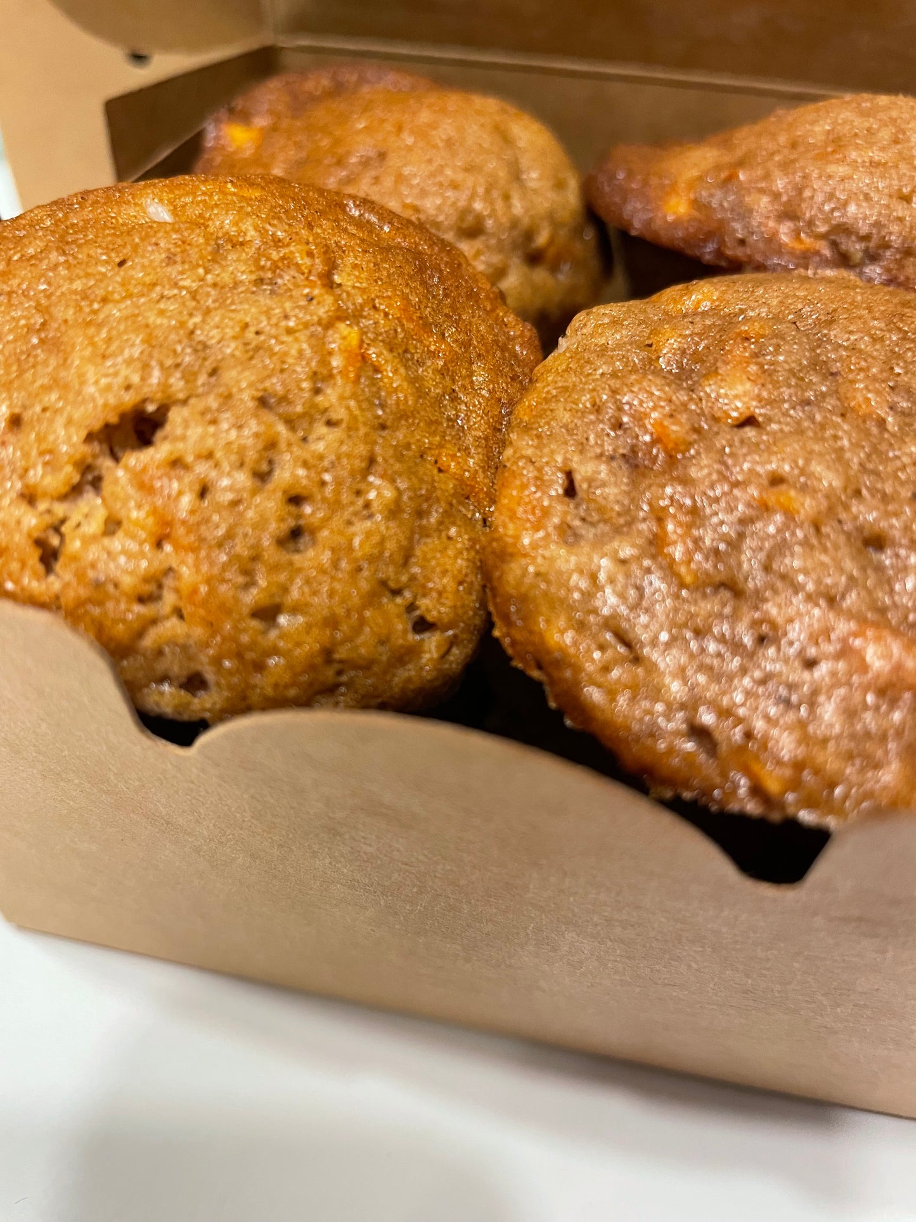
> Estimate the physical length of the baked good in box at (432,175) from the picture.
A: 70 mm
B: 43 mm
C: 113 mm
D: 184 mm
A
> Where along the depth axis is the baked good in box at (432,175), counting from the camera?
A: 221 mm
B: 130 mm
A
